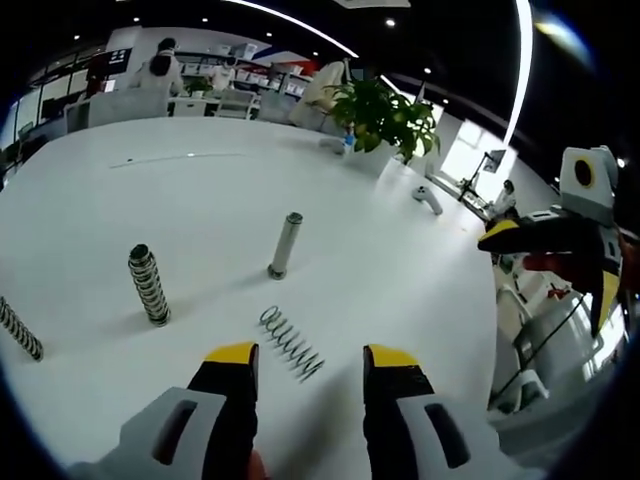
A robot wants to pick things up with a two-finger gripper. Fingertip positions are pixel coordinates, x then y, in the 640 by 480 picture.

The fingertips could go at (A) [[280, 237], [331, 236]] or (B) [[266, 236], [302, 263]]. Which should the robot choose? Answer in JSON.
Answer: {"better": "B", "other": "finger_hits_object"}

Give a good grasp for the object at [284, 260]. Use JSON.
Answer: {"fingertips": [[252, 250], [313, 246]]}

